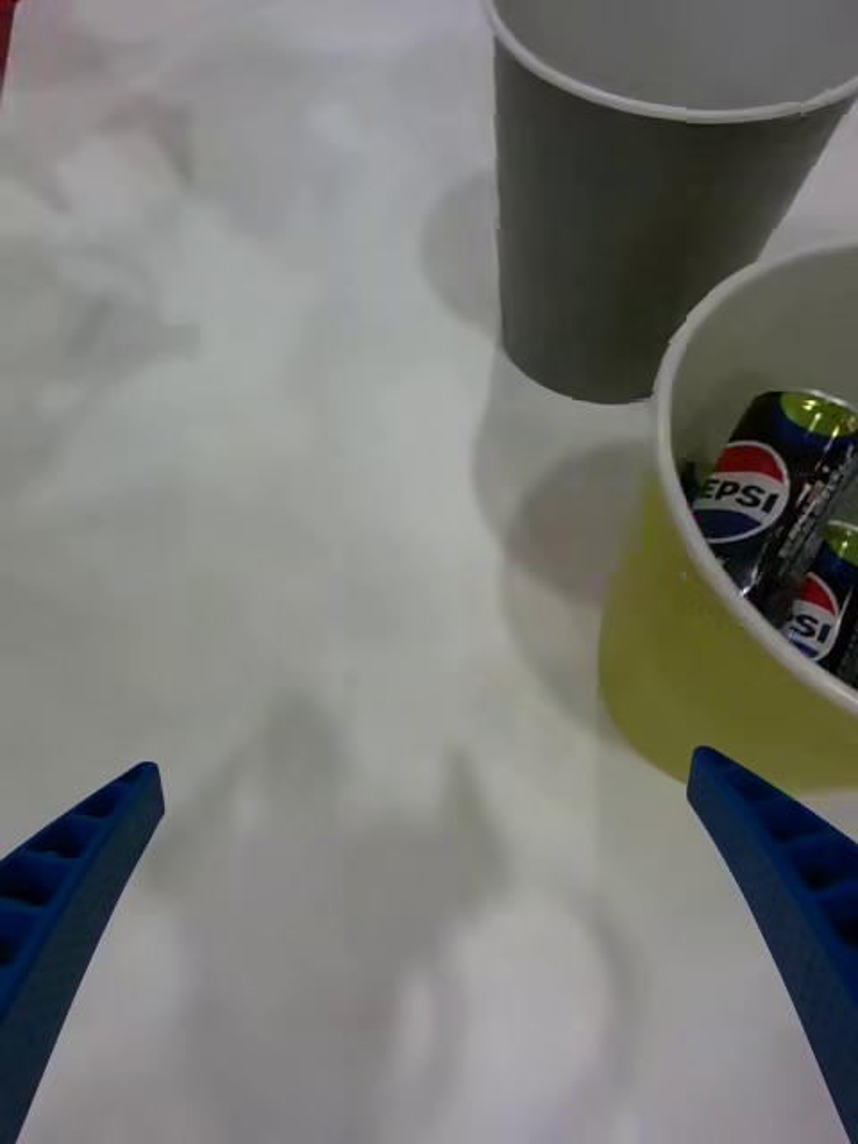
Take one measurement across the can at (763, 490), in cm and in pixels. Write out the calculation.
Physical size ≈ 4.7 cm
Edges: (716, 468), (825, 521)
Apparent size = √((825 − 716)² + (521 − 468)²) = 121 px
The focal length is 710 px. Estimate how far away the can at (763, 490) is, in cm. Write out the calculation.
Distance from the camera = focal length × physical size / apparent size = 710 × 4.7 / 121 = 27.6 cm
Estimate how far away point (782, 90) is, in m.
0.417
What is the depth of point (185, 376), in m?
0.527
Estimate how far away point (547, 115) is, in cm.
34.7
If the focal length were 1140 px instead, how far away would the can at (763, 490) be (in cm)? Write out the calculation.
Distance from the camera = focal length × physical size / apparent size = 1140 × 4.7 / 121 = 44.3 cm
